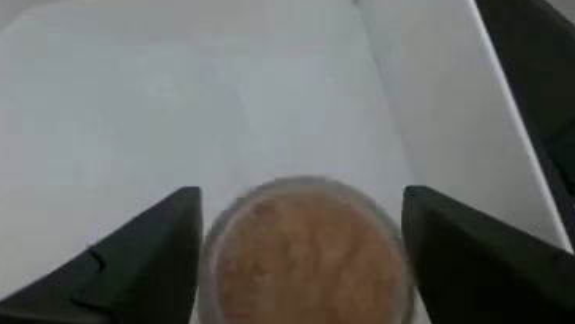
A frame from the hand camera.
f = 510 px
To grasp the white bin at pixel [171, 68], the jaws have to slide left.
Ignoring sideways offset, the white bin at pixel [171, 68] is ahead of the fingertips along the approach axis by 6 cm.
